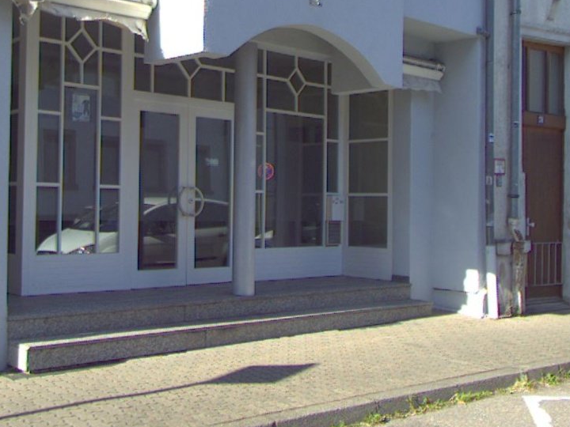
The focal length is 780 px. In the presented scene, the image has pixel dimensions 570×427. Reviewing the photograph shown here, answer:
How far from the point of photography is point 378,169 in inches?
448

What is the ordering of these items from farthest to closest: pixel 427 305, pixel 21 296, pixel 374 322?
pixel 427 305, pixel 374 322, pixel 21 296

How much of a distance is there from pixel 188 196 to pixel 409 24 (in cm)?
339

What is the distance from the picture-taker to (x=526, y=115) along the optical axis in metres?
11.4

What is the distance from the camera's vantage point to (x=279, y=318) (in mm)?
8196

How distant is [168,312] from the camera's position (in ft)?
24.4

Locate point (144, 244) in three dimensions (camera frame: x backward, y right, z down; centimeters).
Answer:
(-1344, -246, 53)

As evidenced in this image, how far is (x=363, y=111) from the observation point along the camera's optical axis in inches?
454

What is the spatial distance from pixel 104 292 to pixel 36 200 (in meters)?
1.17

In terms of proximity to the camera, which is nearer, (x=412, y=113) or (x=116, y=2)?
(x=116, y=2)

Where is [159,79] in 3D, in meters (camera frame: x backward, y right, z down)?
(-13.44, -2.21, -2.26)

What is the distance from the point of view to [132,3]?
268 inches

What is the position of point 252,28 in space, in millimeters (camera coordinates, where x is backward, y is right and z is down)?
(-7060, -299, -1615)

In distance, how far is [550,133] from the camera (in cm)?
1198

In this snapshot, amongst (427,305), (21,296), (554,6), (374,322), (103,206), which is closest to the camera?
(21,296)

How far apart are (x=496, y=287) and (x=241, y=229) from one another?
4.09 metres

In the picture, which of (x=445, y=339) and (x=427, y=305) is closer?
(x=445, y=339)

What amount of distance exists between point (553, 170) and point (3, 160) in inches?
336

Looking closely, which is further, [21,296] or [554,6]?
[554,6]

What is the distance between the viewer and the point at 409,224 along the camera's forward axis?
34.4 feet

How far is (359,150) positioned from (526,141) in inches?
89.9

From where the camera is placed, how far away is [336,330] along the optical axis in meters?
8.38

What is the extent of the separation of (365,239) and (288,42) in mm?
3781
